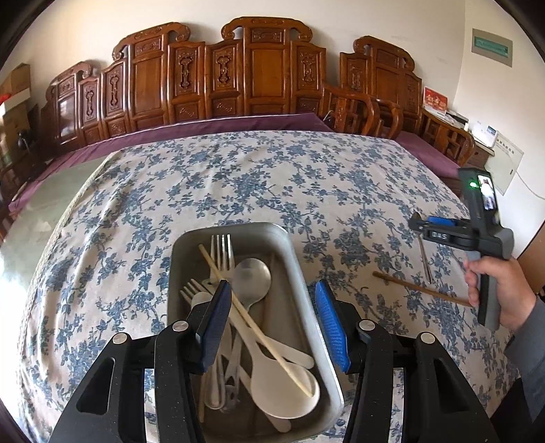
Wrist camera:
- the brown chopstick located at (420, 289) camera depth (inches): 9.0
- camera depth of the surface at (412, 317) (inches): 7.9
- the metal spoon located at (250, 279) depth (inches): 8.6
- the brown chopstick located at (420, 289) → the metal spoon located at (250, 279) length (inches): 8.9
